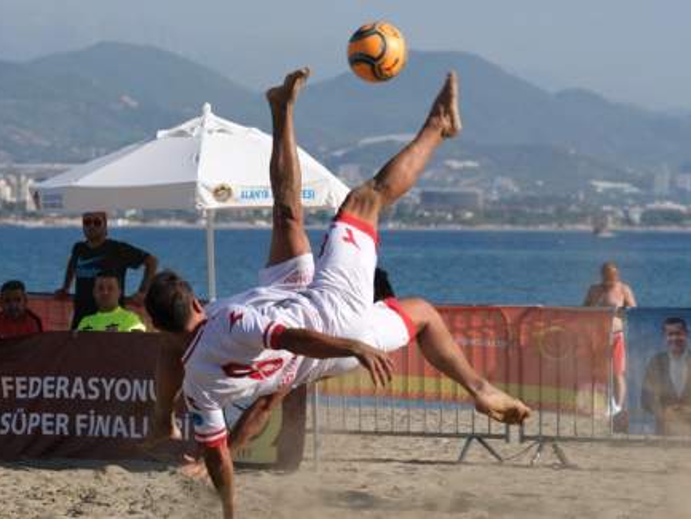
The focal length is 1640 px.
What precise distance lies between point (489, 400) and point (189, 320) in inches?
60.2

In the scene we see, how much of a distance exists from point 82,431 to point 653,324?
4118mm

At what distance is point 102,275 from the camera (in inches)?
489

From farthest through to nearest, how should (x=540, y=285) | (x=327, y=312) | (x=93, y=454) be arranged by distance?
(x=540, y=285)
(x=93, y=454)
(x=327, y=312)

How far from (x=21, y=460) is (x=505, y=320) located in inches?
143

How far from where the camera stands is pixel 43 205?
43.1 ft

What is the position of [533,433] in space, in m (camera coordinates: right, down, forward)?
(1.50, 1.39, 13.06)

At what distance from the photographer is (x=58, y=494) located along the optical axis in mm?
10174

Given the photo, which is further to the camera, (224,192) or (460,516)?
(224,192)

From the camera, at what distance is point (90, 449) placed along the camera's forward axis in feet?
38.2

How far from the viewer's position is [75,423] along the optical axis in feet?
38.3

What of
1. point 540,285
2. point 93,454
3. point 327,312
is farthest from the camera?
point 540,285

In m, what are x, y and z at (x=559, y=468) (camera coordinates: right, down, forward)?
(1.52, 1.48, 11.60)

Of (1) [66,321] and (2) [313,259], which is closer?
(2) [313,259]

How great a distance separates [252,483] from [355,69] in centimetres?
305

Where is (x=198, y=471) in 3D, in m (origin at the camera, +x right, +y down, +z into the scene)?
(-0.84, 1.21, 9.34)

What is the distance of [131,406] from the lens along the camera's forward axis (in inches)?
454

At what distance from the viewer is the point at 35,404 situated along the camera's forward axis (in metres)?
11.7

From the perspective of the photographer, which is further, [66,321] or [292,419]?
[66,321]

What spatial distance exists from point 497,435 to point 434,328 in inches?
158

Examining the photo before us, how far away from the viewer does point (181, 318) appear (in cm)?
806

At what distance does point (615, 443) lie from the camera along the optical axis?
1182 centimetres

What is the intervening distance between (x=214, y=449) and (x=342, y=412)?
4250 mm
